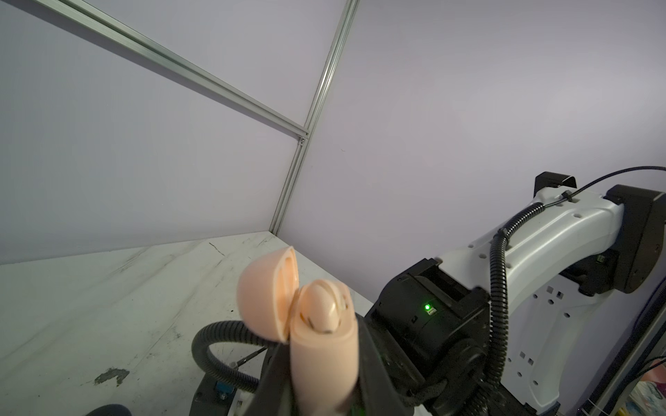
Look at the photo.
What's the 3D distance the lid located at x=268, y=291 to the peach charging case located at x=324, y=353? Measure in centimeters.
2.4
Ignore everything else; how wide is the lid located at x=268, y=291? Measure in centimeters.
1.9
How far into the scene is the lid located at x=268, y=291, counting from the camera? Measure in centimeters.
7.4
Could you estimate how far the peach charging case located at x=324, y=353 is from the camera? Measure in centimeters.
6.6
